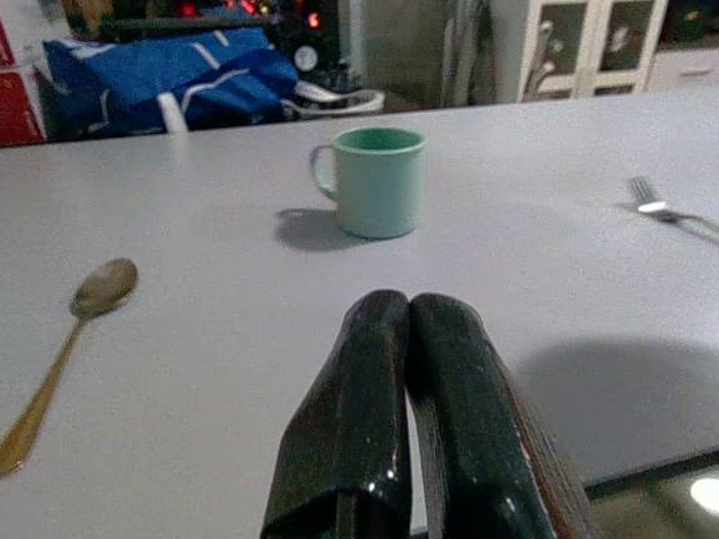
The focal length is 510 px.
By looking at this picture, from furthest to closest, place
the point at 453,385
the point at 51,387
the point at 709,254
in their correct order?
the point at 709,254 > the point at 51,387 > the point at 453,385

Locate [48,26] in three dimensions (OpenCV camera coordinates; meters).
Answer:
(-0.521, -0.408, 0.847)

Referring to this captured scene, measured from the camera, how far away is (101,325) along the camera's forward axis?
340 millimetres

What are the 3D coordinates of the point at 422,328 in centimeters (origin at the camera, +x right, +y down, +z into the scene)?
(1.1, 1.0, 8.5)

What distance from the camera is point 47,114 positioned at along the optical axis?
77.9 cm

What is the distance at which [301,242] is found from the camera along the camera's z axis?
1.447 ft

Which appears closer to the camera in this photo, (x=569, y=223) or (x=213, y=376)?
(x=213, y=376)

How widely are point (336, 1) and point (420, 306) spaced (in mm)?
1291

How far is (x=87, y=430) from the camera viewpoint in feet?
0.85

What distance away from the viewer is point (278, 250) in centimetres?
42.9

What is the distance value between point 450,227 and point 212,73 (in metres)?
0.51

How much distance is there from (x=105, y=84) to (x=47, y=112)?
0.434ft

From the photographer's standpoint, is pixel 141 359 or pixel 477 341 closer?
pixel 477 341

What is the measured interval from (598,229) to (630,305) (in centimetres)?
12.1

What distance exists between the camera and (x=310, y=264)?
40.7 centimetres

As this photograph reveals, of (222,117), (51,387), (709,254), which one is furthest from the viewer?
(222,117)

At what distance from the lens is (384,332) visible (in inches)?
3.26

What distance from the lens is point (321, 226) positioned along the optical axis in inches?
18.37

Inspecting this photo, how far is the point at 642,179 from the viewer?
1.803ft

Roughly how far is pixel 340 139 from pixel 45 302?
26.6cm

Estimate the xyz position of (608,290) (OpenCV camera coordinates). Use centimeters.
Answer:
(18.2, 1.5, 36.4)

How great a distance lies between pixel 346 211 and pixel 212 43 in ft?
1.69

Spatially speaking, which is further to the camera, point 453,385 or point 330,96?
point 330,96
